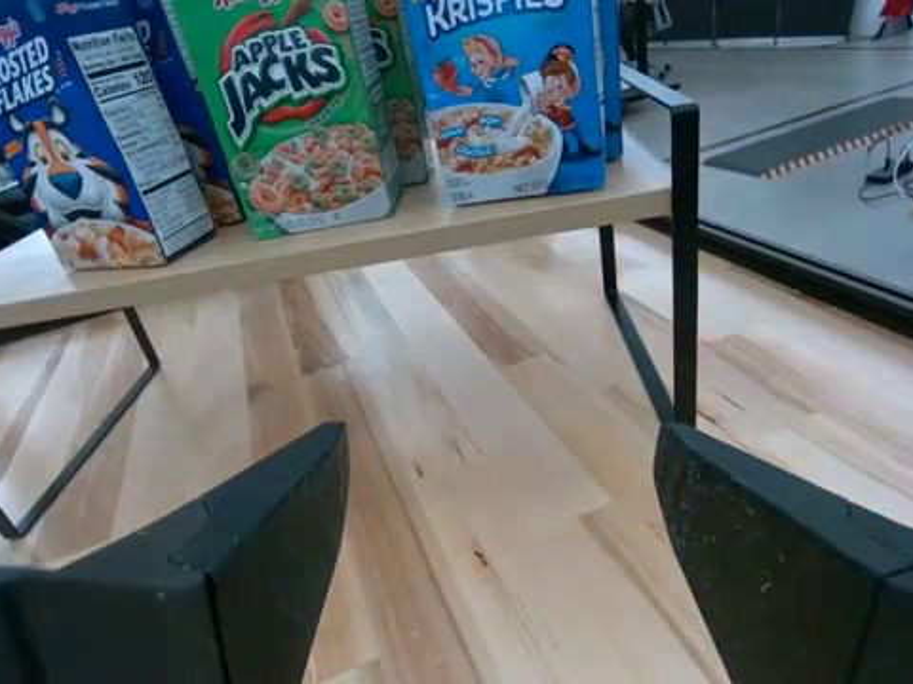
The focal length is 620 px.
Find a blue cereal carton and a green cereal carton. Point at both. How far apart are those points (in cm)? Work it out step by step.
Blue cereal carton: pixel (50, 56), depth: about 25.9 cm
Green cereal carton: pixel (282, 50), depth: about 26.4 cm
Difference in the image plane: about 9.8 cm
Depth difference = 26.4 - 25.9 = 0.5 cm
Straight-line distance = sqrt(difference in the image plane^2 + depth difference^2) = sqrt(9.8^2 + 0.5^2) = 9.8 cm
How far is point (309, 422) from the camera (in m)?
0.421
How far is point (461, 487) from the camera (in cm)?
33.7
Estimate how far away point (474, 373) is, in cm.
43.9
